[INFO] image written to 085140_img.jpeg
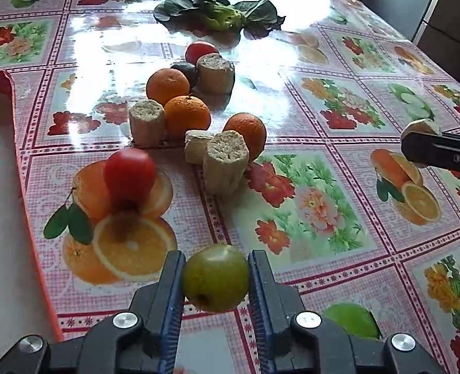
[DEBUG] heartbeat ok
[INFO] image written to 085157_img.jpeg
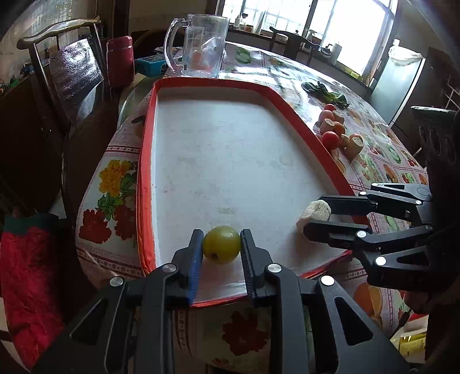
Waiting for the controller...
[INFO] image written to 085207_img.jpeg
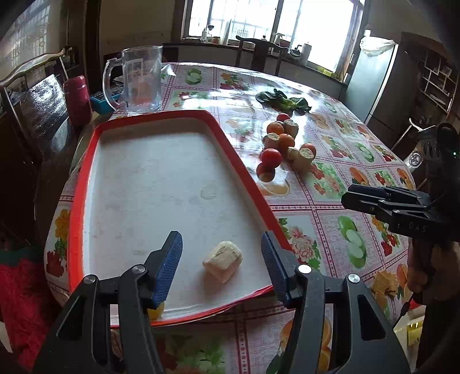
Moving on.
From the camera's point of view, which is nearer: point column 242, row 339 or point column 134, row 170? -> point column 242, row 339
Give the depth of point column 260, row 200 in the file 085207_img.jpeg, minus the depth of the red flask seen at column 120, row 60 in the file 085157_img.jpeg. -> -8.6 cm
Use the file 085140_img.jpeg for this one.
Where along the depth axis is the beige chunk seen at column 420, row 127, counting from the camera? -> 17.7 cm
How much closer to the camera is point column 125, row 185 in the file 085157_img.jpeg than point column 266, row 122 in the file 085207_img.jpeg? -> 22.4 cm
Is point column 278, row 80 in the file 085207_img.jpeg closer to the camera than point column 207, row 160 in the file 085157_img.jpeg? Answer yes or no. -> no
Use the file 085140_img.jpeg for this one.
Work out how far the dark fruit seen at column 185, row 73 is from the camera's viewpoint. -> 26.2 cm
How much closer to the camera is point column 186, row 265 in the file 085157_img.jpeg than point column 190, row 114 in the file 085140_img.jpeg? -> 13.4 cm
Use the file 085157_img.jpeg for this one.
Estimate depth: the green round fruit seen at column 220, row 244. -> 10.5 cm
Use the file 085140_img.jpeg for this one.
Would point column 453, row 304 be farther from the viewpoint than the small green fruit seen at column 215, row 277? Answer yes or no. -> yes
